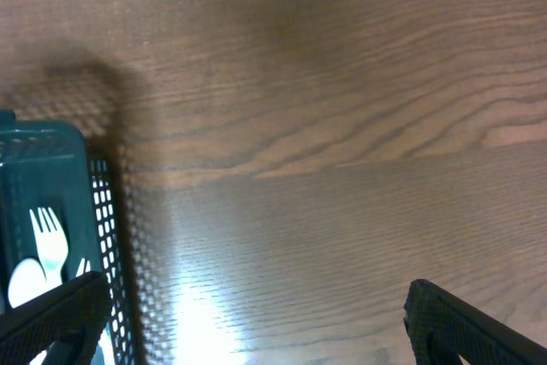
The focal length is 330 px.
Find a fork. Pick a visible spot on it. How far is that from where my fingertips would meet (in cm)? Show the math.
Where the fingertips would meet: at (254, 301), depth ≈ 9.5 cm
Fork: at (50, 233), depth ≈ 28.5 cm
Ahead = object depth - fingertip depth = 28.5 - 9.5 = 19.0 cm
Right of the fingertips ≈ -17.9 cm
Down from the fingertips ≈ 1.1 cm
Distance = √(ahead² + right² + down²) = √(19.0² + (-17.9)² + 1.1²) = 26.1 cm
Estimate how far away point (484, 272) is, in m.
0.319
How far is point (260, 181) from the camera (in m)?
0.304
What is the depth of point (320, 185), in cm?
30.7
